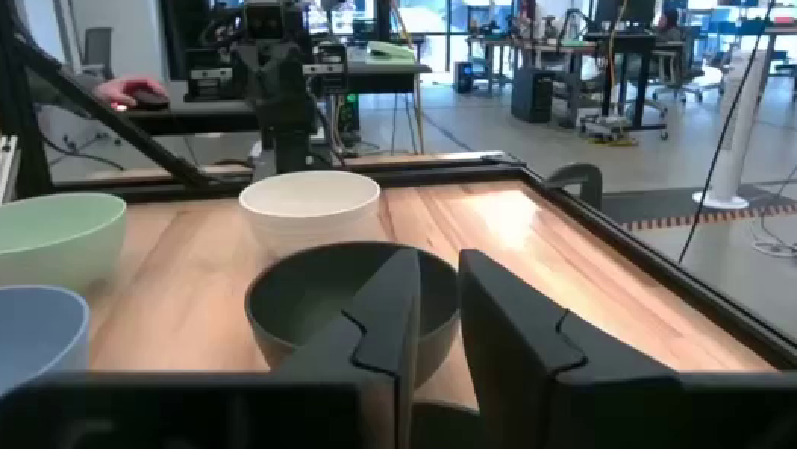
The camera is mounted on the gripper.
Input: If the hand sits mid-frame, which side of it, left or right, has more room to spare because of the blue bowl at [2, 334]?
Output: right
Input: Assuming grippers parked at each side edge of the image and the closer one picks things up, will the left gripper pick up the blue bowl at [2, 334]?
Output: yes
